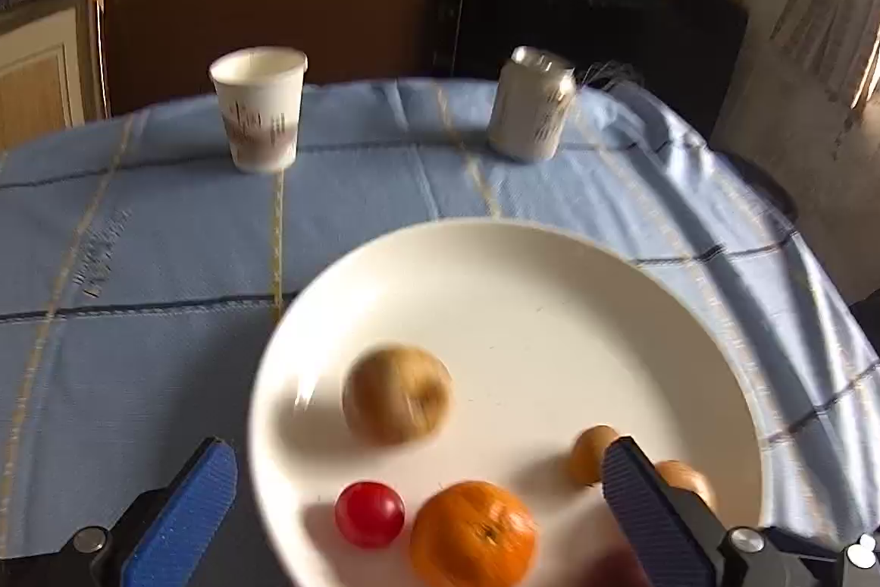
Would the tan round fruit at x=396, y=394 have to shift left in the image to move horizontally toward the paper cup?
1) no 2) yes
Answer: 2)
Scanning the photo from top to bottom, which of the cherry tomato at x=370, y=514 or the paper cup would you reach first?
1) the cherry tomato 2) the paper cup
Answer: 2)
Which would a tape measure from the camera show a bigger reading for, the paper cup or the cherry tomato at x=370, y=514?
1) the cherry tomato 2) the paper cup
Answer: 2)
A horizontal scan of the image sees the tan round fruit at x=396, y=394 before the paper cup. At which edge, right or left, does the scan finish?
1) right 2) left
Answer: 2)
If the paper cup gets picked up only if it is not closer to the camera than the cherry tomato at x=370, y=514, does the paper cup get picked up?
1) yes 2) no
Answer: 1)
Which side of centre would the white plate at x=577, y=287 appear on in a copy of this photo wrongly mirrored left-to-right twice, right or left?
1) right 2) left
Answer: 1)
